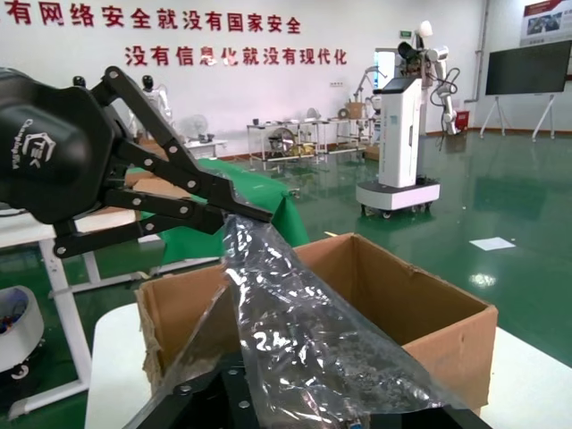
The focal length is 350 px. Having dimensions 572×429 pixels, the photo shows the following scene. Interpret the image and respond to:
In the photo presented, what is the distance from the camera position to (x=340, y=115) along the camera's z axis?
598.6 centimetres

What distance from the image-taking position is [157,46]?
5.510m

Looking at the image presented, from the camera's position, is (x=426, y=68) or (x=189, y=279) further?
(x=426, y=68)

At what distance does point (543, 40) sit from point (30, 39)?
27.319ft

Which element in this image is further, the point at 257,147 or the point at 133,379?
the point at 257,147

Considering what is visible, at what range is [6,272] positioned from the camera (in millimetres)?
2561

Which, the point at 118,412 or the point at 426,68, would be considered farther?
the point at 426,68

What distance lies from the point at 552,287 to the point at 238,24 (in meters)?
5.758

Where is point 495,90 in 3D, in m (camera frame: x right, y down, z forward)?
(4.007, -2.433, 6.687)

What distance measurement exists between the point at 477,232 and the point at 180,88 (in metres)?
4.991

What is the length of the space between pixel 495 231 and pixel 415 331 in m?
2.767

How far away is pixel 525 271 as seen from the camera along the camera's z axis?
213.4 cm

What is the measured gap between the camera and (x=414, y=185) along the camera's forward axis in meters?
3.156

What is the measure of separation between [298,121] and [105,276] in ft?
14.346

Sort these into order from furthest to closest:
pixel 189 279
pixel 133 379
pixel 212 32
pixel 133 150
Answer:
pixel 212 32 → pixel 133 379 → pixel 189 279 → pixel 133 150

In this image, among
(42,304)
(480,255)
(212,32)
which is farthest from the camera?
(212,32)

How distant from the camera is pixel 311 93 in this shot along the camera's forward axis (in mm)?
6415

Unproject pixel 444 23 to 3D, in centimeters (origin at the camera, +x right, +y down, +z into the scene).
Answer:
(309.2, -381.1, 683.4)

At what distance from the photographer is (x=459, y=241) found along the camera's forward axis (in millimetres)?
2600

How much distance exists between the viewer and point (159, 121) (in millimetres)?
201

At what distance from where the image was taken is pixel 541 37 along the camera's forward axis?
6.172 meters

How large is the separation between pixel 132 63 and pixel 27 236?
5.300 m

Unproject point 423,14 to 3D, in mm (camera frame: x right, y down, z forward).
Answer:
(2607, -3894, 6677)
